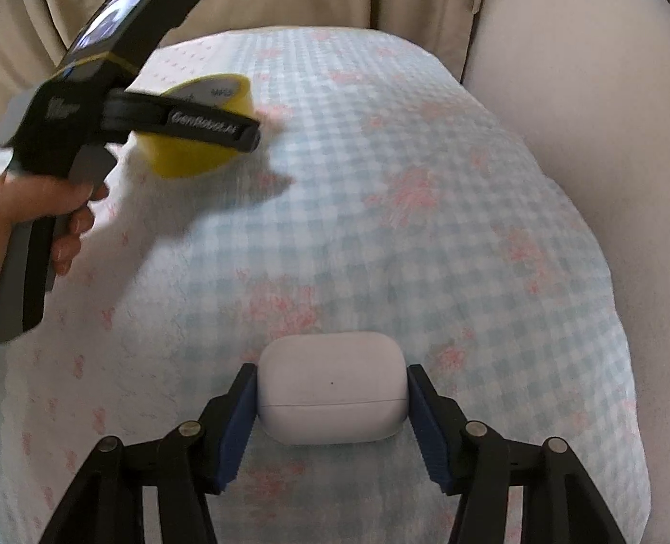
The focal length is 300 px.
How much farther from the camera is point (334, 127) than point (236, 245)? I need it in mm.
74 mm.
Any idea how far point (406, 83) is from point (517, 393)? I need it in mm.
372 mm.
Please determine how far apart point (572, 343) and point (334, 127) are. I need it in mm.
257 mm.
